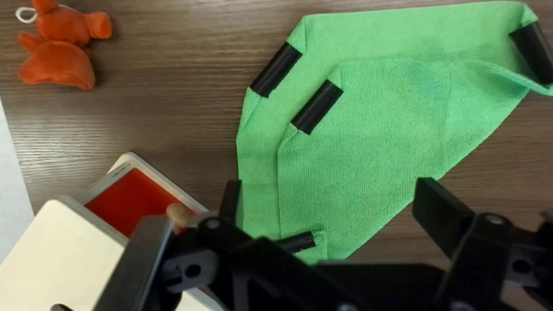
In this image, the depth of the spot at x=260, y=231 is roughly 31.6 cm.
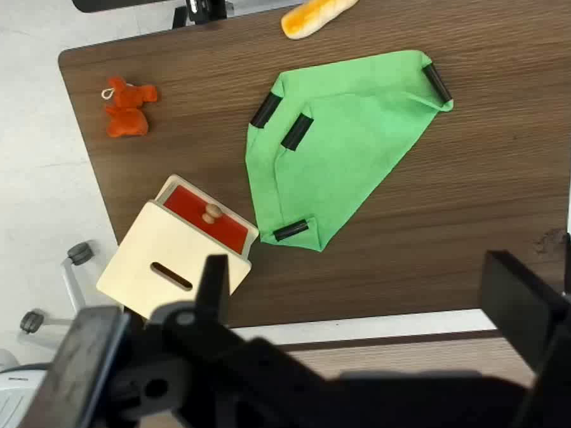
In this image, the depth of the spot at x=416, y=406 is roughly 8.4 cm.
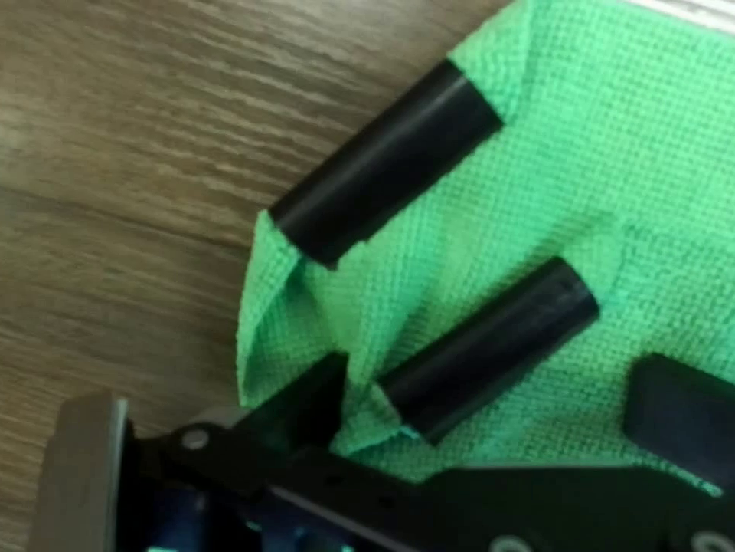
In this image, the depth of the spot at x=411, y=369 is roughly 13.0 cm.
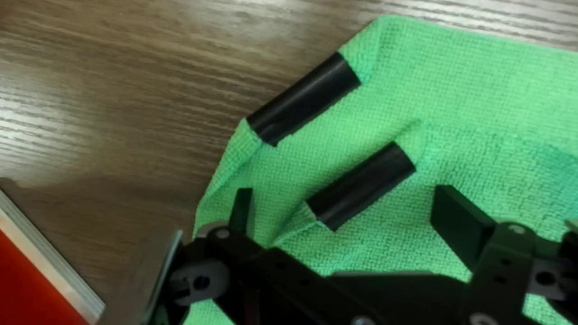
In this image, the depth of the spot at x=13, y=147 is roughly 16.1 cm.
